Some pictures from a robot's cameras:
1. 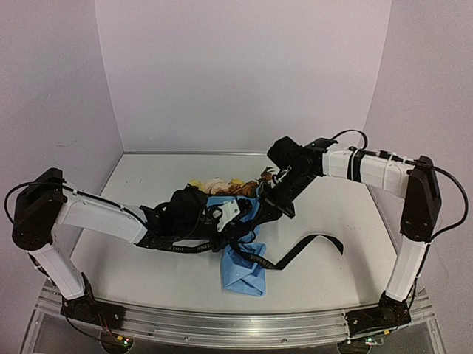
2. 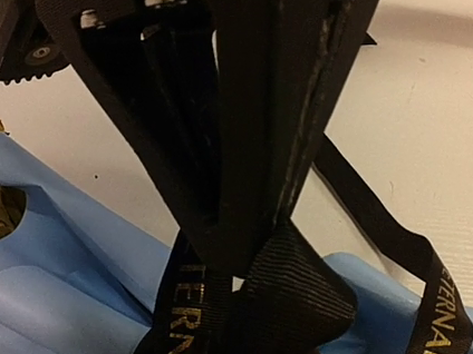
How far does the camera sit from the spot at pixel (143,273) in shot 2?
Close to 18.1 centimetres.
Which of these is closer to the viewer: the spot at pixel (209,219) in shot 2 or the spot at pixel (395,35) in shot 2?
The spot at pixel (209,219) in shot 2 is nearer.
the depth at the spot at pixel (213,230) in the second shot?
The spot at pixel (213,230) in the second shot sits about 8.2 centimetres away.
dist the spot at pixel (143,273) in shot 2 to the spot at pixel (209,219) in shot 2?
Approximately 11.2 centimetres.
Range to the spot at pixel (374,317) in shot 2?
The camera is 15.8 centimetres from the spot at pixel (374,317) in shot 2.
